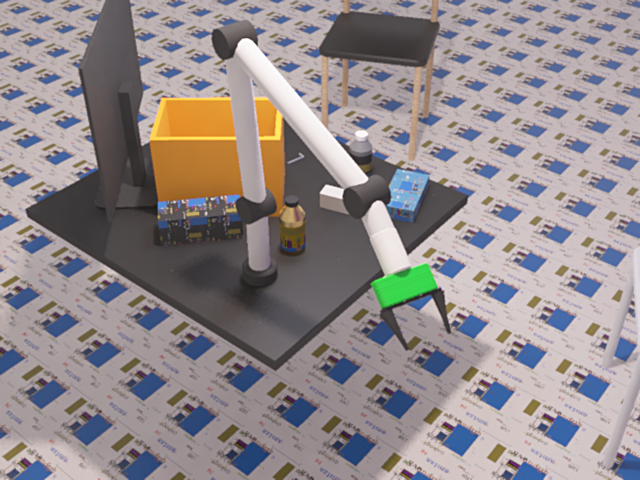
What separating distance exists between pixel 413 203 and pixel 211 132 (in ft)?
1.787

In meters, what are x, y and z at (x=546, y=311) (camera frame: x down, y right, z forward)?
(0.239, 0.756, 2.749)

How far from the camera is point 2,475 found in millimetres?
2238

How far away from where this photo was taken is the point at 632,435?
2344mm

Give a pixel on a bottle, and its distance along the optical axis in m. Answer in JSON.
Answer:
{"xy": [292, 228], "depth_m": 1.855}

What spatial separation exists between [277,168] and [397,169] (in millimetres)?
353

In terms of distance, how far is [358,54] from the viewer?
3.243 m

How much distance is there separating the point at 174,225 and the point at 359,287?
0.454 metres

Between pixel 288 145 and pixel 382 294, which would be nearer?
pixel 382 294

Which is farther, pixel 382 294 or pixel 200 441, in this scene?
pixel 200 441

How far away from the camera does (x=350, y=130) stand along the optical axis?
3.678m

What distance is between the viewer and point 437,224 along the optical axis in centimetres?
201.8

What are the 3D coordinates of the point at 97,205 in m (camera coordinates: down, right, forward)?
(-0.086, -0.554, 2.050)

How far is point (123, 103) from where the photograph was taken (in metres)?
1.963

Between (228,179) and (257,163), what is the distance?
12.48 inches

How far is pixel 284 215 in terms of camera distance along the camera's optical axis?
1.848m

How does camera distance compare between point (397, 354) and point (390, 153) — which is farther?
point (390, 153)

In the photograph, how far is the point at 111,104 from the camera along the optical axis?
187.2 centimetres
